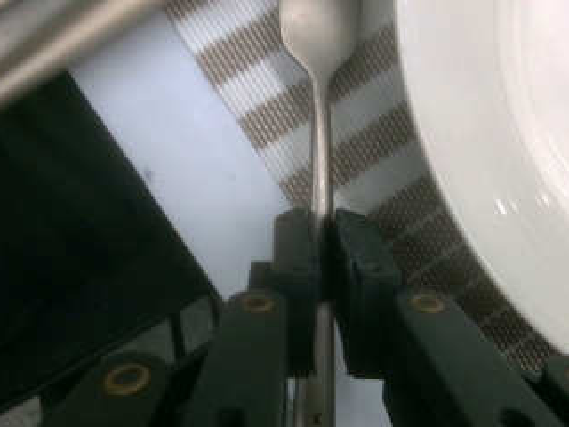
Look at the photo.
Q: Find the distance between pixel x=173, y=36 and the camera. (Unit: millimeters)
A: 110 mm
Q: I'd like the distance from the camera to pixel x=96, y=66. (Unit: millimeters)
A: 109 mm
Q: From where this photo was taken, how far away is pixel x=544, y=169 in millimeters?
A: 103 mm
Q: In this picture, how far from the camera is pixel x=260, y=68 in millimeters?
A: 112 mm
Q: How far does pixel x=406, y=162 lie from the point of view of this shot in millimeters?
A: 118 mm
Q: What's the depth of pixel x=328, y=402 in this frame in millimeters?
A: 83 mm
